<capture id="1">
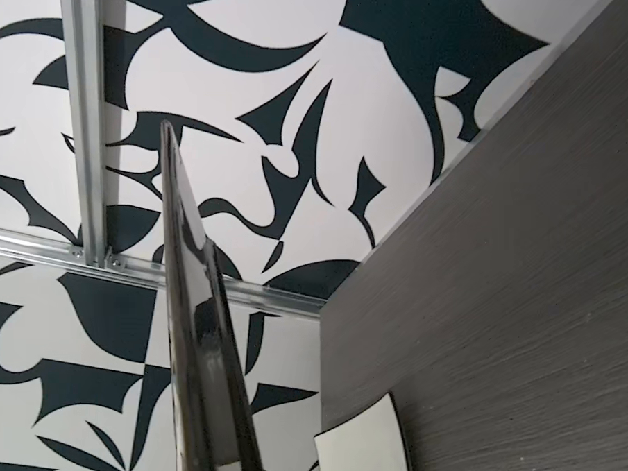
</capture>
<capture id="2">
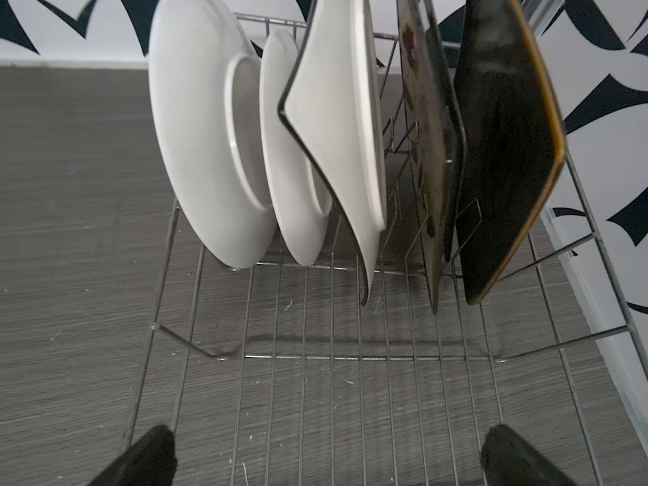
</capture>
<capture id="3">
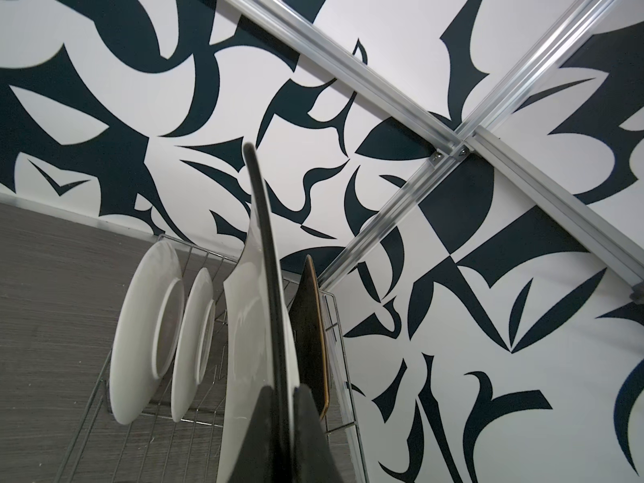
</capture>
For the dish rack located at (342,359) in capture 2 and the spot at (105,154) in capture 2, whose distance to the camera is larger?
the spot at (105,154) in capture 2
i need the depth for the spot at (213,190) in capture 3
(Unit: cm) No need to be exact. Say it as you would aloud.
fifty centimetres
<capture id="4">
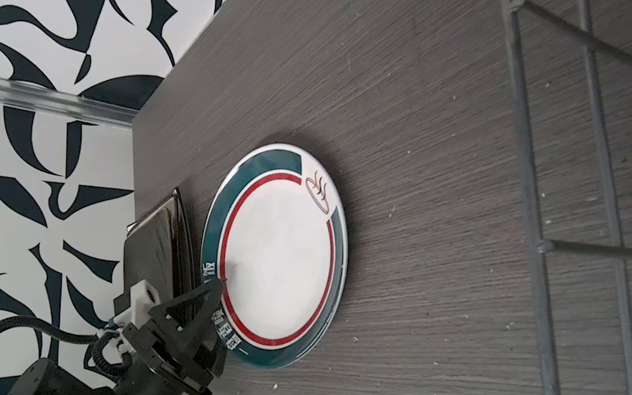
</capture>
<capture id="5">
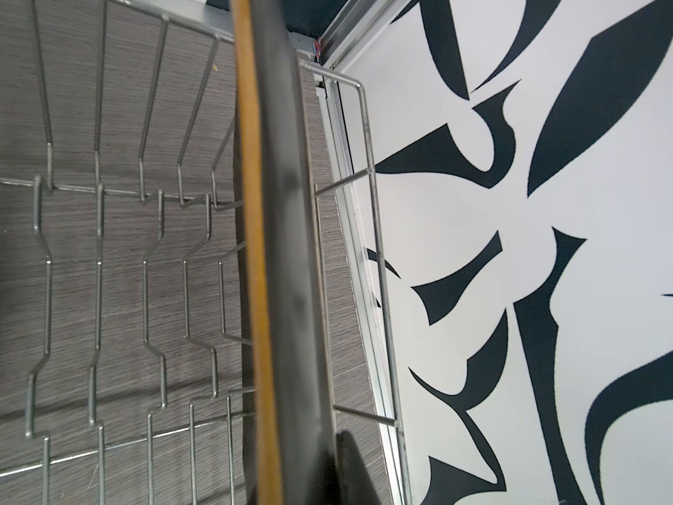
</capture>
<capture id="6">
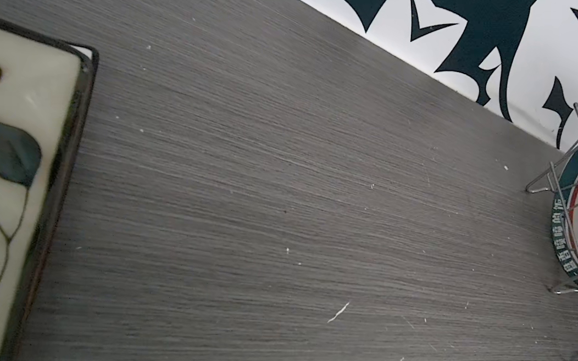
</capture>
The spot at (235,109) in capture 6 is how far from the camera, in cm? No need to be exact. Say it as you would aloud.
thirty-two centimetres
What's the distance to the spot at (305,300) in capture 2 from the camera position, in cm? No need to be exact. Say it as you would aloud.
thirty-two centimetres
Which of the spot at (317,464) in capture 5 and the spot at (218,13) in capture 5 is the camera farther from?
the spot at (218,13) in capture 5
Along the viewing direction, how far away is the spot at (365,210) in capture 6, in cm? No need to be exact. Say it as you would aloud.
thirty-two centimetres
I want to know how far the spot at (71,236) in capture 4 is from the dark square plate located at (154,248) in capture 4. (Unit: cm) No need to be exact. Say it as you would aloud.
twenty-six centimetres
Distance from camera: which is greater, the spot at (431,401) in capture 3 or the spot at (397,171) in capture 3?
the spot at (397,171) in capture 3
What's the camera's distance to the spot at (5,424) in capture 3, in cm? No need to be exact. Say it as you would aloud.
twenty-four centimetres
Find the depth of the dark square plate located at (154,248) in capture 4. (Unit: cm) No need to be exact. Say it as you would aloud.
fifty-seven centimetres
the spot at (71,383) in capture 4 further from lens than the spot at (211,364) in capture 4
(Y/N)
N
